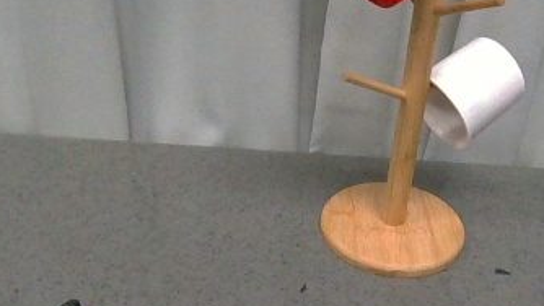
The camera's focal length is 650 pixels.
Q: Suppose someone at the camera is told the white cup is leftward of the wooden mug tree. Were they told the truth?
A: no
Q: If the robot exchanged the positions of the wooden mug tree and the white cup, would the wooden mug tree appear on the right or left of the white cup?
A: right
